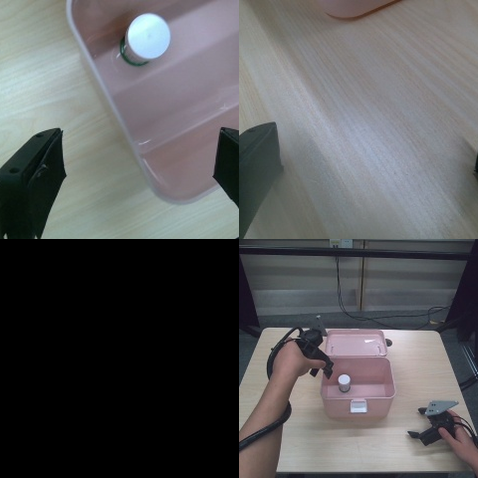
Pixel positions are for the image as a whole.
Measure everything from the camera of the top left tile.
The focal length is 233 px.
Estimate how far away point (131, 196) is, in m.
0.283
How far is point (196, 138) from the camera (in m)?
0.263
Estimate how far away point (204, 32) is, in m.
0.272
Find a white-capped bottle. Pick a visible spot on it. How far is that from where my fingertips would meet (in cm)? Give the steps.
Where the fingertips would meet: at (137, 143), depth: about 11.4 cm
White-capped bottle: at (147, 36), depth: about 21.0 cm
Ahead = object depth - fingertip depth = 21.0 - 11.4 = 9.6 cm
Right of the fingertips: about 1.8 cm
Down from the fingertips: about -9.0 cm
Total distance = sqrt(ahead^2 + right^2 + down^2) = sqrt(9.6^2 + 1.8^2 + (-9.0)^2) = 13.3 cm
